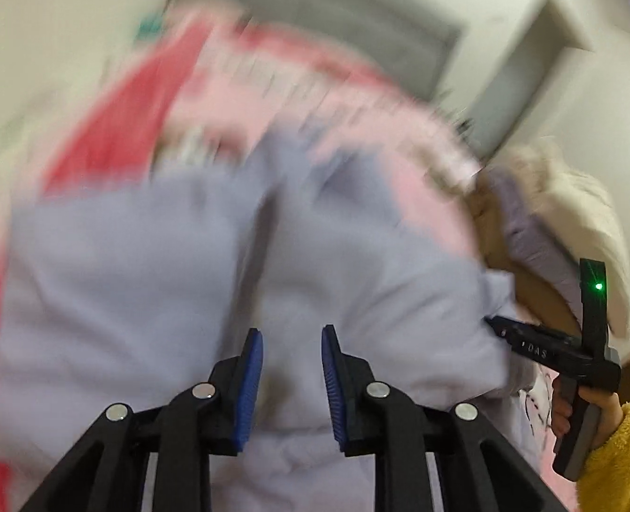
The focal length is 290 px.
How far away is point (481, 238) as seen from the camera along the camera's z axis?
19.02 inches

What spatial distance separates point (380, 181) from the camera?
31.3cm

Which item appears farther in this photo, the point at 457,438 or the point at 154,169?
the point at 154,169

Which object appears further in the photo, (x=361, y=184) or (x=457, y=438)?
(x=361, y=184)

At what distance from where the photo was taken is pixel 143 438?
56mm

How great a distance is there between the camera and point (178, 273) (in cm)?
16.9

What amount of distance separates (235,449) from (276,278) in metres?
0.099

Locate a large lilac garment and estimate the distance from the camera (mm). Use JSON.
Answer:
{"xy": [134, 305], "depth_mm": 142}

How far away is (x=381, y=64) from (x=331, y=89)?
80.9 cm

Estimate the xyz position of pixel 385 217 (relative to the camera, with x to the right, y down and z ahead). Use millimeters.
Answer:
(76, -42, 305)

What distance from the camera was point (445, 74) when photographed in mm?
1362

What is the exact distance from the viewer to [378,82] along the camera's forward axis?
1.042 m

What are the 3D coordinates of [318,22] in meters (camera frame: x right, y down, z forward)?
(0.043, -1.138, 1.078)

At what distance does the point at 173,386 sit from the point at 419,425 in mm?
125

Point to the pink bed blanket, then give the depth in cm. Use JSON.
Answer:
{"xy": [322, 93], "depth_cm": 67.2}

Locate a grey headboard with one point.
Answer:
(345,3)

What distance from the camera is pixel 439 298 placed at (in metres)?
0.202

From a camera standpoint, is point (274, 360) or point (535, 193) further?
point (535, 193)

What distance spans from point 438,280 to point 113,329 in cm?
22.3

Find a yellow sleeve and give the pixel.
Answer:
[617, 459]

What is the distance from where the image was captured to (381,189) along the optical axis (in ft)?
1.016
